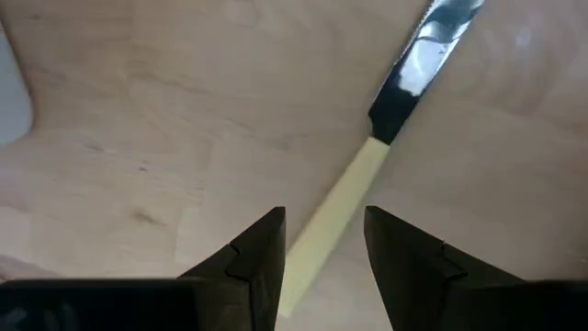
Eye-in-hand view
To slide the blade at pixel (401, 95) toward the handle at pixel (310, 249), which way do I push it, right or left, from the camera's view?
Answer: left
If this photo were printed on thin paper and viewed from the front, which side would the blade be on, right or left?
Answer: right
